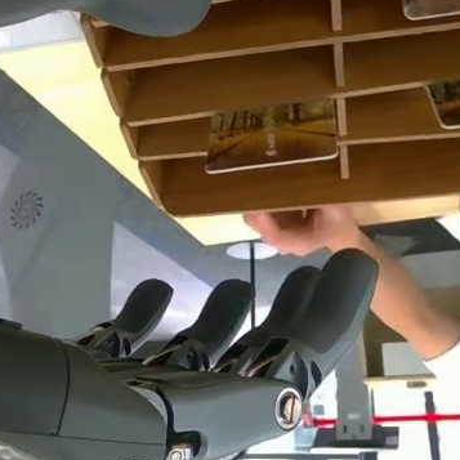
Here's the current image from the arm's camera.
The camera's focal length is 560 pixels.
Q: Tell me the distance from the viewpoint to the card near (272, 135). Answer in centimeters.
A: Estimated at 22 cm.
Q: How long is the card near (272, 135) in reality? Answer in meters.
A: Estimated 0.05 m.
